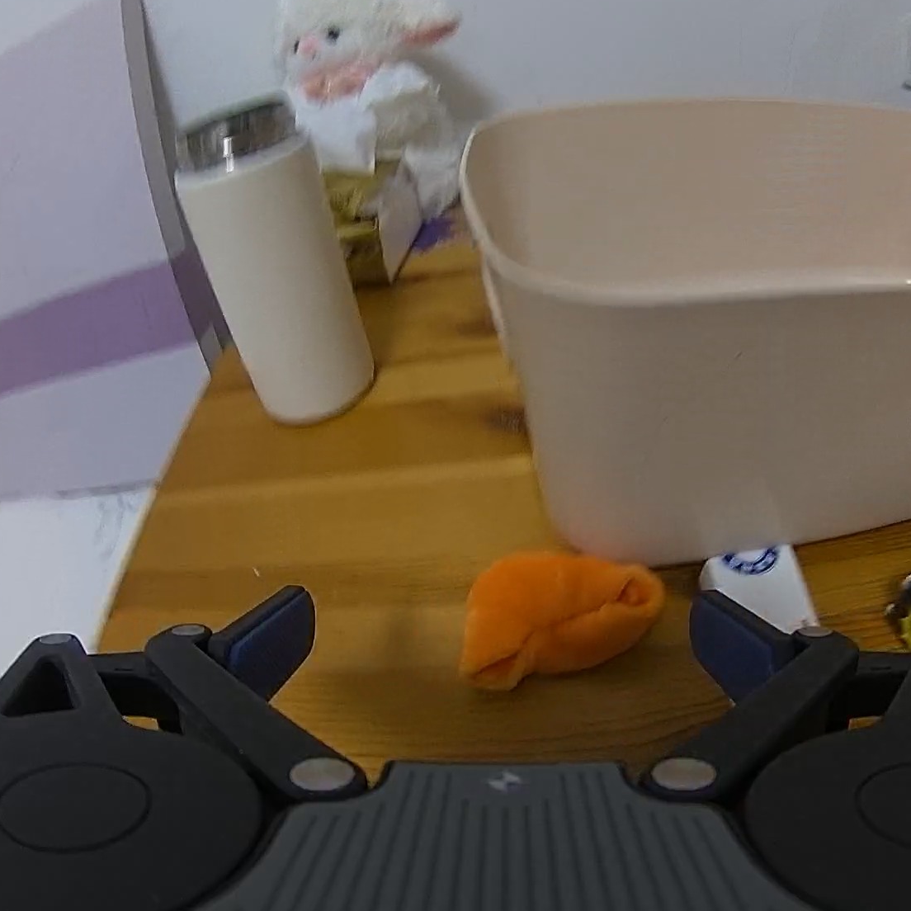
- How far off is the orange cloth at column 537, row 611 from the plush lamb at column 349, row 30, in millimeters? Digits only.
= 446
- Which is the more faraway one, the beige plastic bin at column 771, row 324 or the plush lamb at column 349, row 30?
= plush lamb
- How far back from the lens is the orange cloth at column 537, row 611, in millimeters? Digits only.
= 184
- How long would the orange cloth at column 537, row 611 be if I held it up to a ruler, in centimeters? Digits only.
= 5.6
